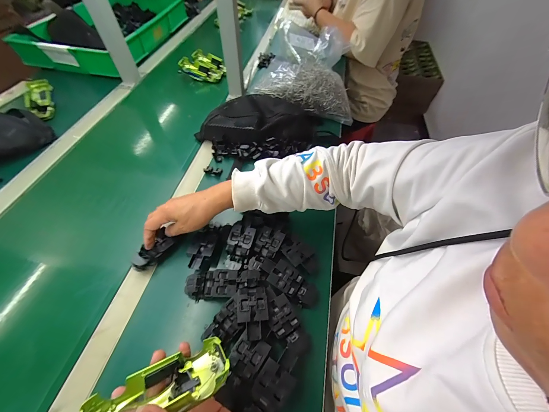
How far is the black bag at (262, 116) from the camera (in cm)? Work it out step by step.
Edges: (202, 124), (316, 123)
Actual span ≈ 29.1 cm
Apparent span = √((316 − 202)² + (124 − 123)²) = 114 px
Focal length ≈ 240 px
Distance from the camera = focal length × actual span ÷ apparent span = 240 × 29.1 ÷ 114 = 61.3 cm
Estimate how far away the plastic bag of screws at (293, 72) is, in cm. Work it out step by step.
Edges: (249, 87), (352, 121)
Actual span ≈ 30.8 cm
Apparent span = √((352 − 249)² + (121 − 87)²) = 108 px
Distance from the camera = focal length × actual span ÷ apparent span = 240 × 30.8 ÷ 108 = 68.4 cm
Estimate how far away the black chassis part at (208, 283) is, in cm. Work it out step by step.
Edges: (184, 287), (237, 283)
Actual span ≈ 8.5 cm
Apparent span = √((237 − 184)² + (287 − 283)²) = 53 px
Distance from the camera = focal length × actual span ÷ apparent span = 240 × 8.5 ÷ 53 = 38.5 cm
